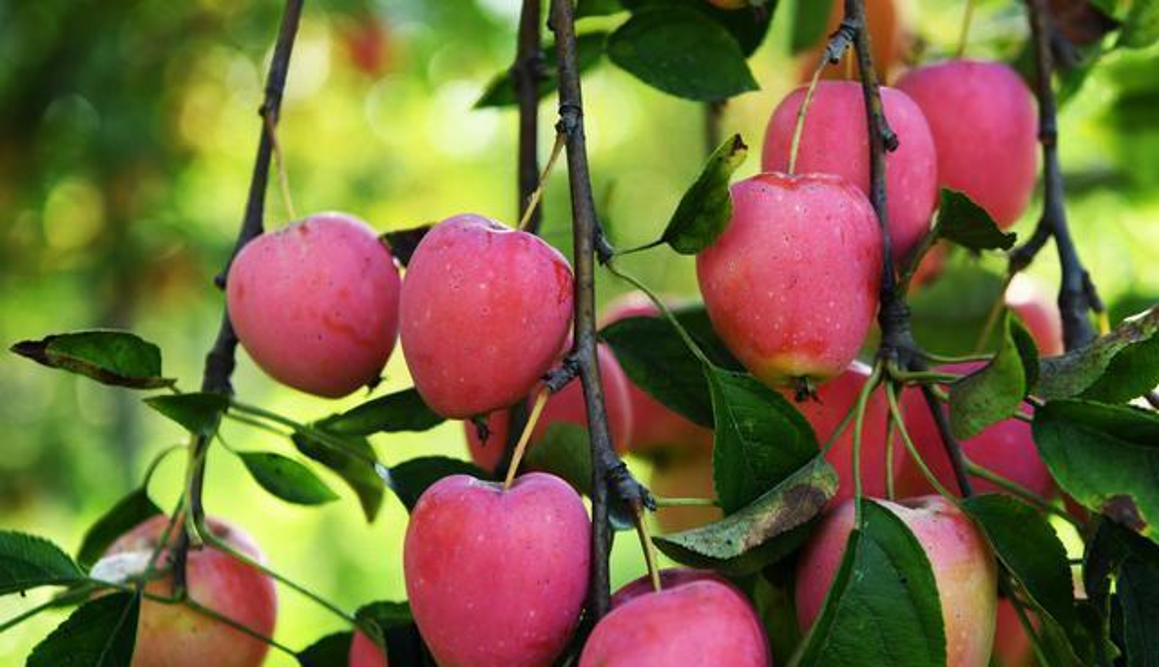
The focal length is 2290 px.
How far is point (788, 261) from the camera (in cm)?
57.0
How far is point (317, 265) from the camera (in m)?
0.624
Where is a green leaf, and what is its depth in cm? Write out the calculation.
Location: (757, 524)
Edge pixels: (681, 562), (835, 484)
Size in pixels = √((835 - 681)² + (562 - 484)²) = 173 px
Actual size ≈ 4.1 cm
Distance from the camera = focal length · actual size / size in pixels = 2290 · 4.1 / 173 = 54.3 cm
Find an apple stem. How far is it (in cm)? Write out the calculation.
Location: (526, 435)
Edge pixels: (504, 490), (545, 388)
Size in pixels = √((545 - 504)² + (490 - 388)²) = 110 px
Actual size ≈ 2.6 cm
Distance from the camera = focal length · actual size / size in pixels = 2290 · 2.6 / 110 = 54.1 cm
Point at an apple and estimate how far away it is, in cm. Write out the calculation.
Location: (794, 276)
Edge pixels: (779, 385), (806, 174)
Size in pixels = √((806 - 779)² + (385 - 174)²) = 213 px
Actual size ≈ 5.3 cm
Distance from the camera = focal length · actual size / size in pixels = 2290 · 5.3 / 213 = 57.0 cm
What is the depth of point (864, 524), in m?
0.549
